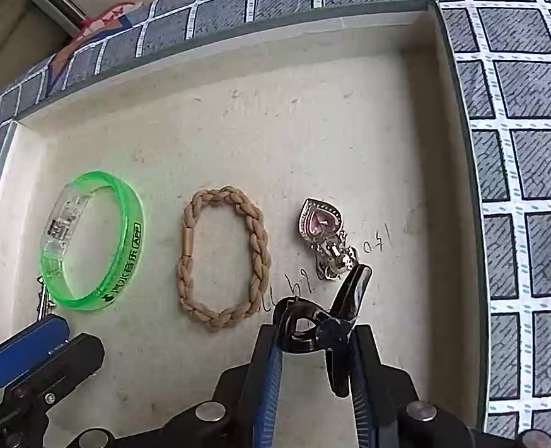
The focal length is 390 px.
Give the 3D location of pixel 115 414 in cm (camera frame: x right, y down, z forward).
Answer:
(-8.6, 9.7, 17.2)

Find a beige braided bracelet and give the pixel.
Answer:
(222, 251)

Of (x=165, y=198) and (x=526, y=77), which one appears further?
(x=165, y=198)

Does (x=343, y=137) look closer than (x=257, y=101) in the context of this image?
Yes

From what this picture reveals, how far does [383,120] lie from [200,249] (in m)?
0.10

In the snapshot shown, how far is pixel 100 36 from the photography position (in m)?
0.27

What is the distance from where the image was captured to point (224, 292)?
6.53 inches

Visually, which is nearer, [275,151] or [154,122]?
[275,151]

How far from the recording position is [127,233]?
183 mm

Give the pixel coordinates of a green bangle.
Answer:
(93, 238)

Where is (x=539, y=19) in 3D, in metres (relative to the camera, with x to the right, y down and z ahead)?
(0.136, -0.111, 0.149)

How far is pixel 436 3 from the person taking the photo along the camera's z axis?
0.13 m

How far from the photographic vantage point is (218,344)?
0.16 meters

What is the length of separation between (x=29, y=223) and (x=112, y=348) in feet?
0.43

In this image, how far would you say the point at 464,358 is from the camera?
4.71 inches

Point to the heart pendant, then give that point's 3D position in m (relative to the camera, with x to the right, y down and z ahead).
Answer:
(319, 220), at (0.018, -0.001, 0.154)

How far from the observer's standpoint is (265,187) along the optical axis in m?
0.17

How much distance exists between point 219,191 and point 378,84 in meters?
0.09

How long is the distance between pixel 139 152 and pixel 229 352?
124 millimetres

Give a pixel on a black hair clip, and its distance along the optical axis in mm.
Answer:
(328, 320), 115 mm

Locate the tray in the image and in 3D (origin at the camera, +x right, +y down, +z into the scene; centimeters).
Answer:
(222,62), at (-2.9, -8.5, 19.0)

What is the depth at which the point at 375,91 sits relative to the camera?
16.9cm
